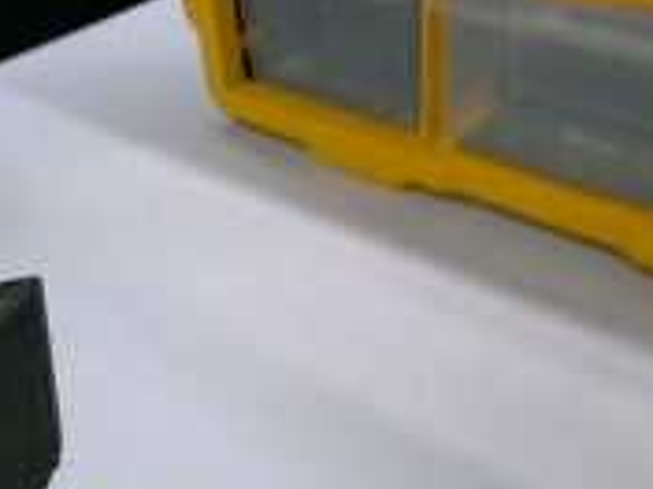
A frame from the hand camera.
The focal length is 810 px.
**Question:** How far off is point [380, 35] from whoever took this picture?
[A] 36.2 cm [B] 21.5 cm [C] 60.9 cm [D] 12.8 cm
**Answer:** [A]

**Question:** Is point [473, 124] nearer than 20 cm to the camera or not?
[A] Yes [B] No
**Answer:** [B]

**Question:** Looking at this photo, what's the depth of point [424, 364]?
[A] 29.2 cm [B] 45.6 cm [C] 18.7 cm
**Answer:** [A]

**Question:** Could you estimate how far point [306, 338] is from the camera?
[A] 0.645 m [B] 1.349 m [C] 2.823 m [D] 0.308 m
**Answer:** [D]

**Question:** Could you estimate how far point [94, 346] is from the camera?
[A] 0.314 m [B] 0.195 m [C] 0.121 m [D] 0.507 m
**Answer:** [A]

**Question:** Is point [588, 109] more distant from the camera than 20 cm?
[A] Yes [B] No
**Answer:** [A]

